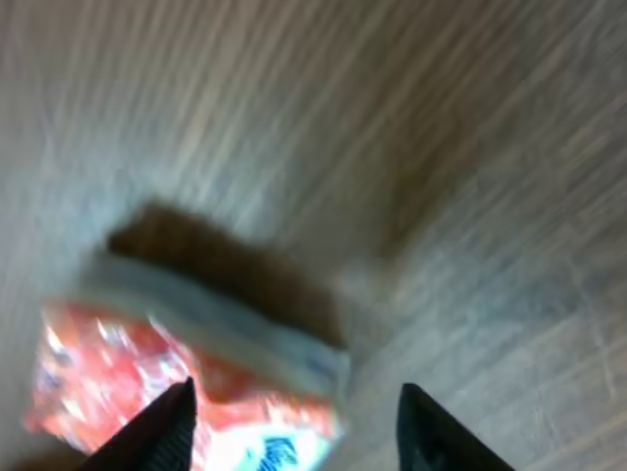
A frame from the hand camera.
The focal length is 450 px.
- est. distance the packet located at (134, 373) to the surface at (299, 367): 4.3 cm
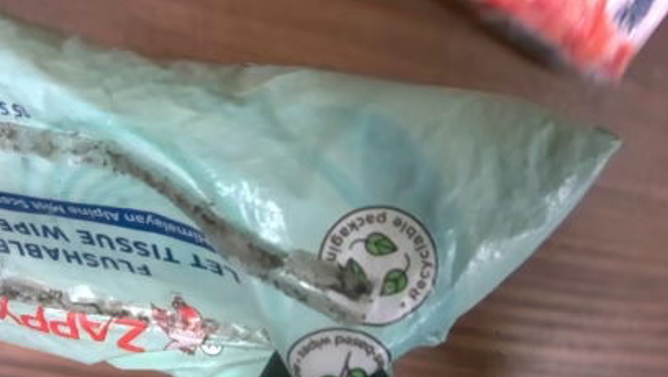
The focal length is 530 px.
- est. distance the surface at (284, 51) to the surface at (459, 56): 6.0 cm
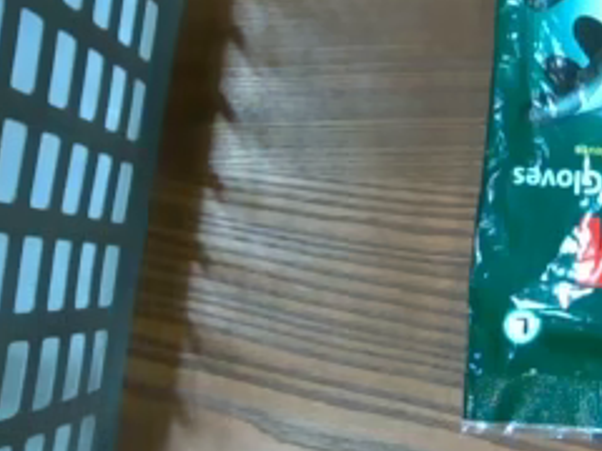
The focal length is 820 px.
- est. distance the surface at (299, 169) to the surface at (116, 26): 10.9 cm
